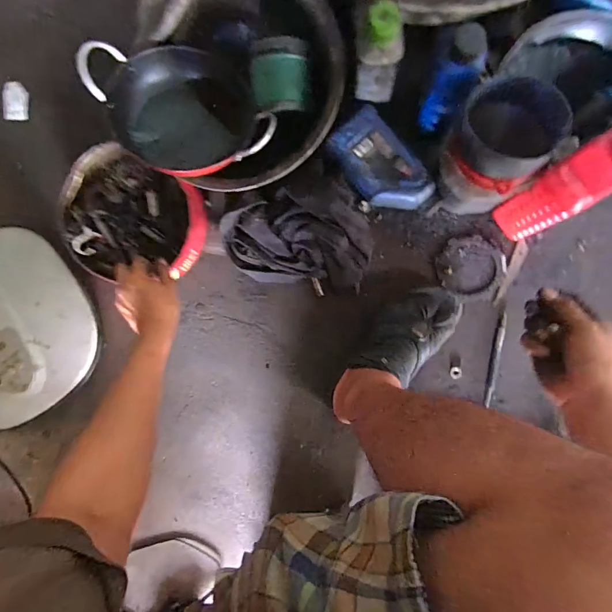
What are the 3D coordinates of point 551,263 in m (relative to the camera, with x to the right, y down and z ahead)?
(0.419, -0.073, 0.638)

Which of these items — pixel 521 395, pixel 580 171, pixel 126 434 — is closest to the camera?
pixel 126 434

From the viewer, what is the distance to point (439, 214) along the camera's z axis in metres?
0.673

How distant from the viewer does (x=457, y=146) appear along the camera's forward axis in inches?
20.01

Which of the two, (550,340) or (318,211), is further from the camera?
(318,211)

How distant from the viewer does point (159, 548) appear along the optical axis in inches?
27.33

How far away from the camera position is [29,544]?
23.3 centimetres

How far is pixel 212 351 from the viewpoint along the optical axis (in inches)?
27.31

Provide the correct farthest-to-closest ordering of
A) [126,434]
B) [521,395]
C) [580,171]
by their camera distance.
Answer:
[521,395], [580,171], [126,434]

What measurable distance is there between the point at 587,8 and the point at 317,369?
28.00 inches

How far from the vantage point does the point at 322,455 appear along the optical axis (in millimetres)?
680

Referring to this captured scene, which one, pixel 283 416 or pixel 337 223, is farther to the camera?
pixel 283 416

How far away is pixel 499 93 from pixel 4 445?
0.987m

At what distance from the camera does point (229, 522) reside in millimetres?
694

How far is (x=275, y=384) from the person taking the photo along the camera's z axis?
0.694 metres

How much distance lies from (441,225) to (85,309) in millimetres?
658

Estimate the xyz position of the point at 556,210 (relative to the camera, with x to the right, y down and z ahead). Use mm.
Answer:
(334, -127, 499)

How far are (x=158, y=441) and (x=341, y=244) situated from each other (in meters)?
0.490

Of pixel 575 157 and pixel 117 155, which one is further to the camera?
pixel 117 155

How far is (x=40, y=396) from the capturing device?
26.18 inches

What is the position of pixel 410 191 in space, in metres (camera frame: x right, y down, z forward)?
(0.172, -0.188, 0.616)

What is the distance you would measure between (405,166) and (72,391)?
2.302ft

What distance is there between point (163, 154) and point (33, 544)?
0.556m
